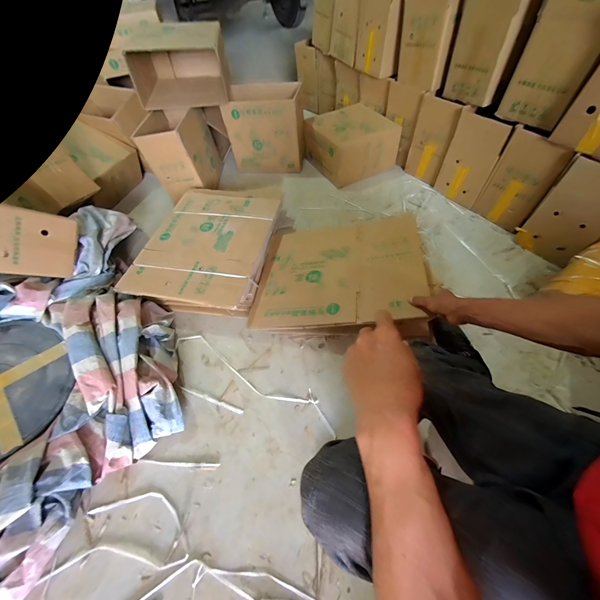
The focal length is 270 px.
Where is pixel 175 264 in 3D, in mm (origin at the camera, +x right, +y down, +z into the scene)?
(-428, -121, 911)

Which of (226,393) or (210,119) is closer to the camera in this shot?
(226,393)

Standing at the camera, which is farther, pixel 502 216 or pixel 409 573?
pixel 502 216

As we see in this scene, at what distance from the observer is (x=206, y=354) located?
89.7 centimetres

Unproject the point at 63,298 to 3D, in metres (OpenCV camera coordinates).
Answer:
(-0.743, -0.006, 0.836)

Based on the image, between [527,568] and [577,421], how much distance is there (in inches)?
9.23

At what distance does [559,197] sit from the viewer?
88.4 cm

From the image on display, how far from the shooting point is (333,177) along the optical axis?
1.351 meters

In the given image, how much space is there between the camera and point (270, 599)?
1.764 feet

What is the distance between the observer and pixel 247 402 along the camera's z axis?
2.664 ft

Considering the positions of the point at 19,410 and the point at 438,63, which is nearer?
the point at 19,410

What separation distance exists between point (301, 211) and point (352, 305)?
652 mm

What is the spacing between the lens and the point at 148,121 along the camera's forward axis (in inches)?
48.93

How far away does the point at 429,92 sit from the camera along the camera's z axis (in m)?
1.156

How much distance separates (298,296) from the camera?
885 millimetres

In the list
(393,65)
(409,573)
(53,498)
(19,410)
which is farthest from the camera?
(393,65)

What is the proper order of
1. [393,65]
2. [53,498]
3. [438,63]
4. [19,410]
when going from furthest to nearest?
1. [393,65]
2. [438,63]
3. [19,410]
4. [53,498]

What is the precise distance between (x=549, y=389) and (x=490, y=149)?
0.862 m

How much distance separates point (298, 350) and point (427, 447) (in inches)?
17.12

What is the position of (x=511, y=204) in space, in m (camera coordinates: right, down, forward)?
(0.809, -0.367, 1.020)

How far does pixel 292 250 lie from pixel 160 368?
616mm

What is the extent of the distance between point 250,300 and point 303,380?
32.3 centimetres

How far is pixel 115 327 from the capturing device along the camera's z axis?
0.769 m
